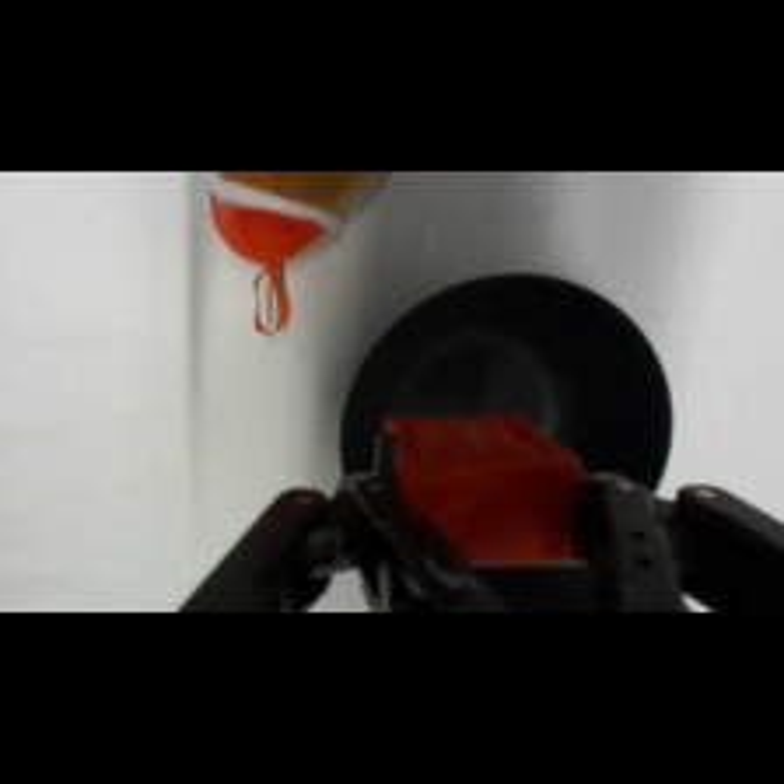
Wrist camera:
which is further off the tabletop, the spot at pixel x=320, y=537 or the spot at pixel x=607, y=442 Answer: It's the spot at pixel x=320, y=537.
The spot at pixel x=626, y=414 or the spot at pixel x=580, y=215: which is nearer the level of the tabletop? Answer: The spot at pixel x=580, y=215 is lower.
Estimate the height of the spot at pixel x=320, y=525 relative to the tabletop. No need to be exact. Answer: Its height is 0.17 m.
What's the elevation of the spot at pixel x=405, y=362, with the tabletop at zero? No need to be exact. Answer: Its height is 0.02 m.
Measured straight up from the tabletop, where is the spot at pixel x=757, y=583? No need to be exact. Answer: Its height is 0.19 m.
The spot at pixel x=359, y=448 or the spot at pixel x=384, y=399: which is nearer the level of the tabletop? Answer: The spot at pixel x=384, y=399 is lower.
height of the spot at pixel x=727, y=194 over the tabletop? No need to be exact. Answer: It's 0.00 m up.
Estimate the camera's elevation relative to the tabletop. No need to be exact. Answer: It's 0.27 m up.
